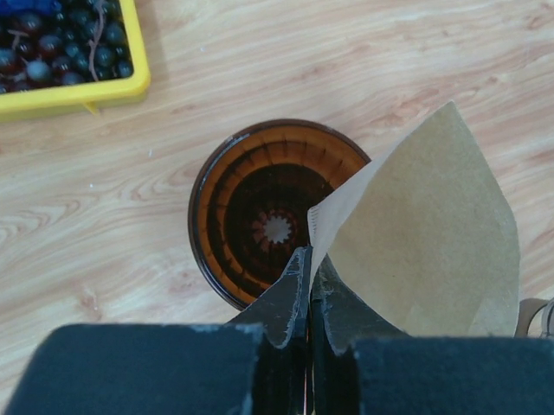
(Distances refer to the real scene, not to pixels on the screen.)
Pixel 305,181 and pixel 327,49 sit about 25.5 cm from each other.
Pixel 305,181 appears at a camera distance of 23.7 cm.
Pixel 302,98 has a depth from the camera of 41.8 cm.
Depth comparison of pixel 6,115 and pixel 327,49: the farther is pixel 327,49.
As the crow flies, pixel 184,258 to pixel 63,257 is 11.2 cm.
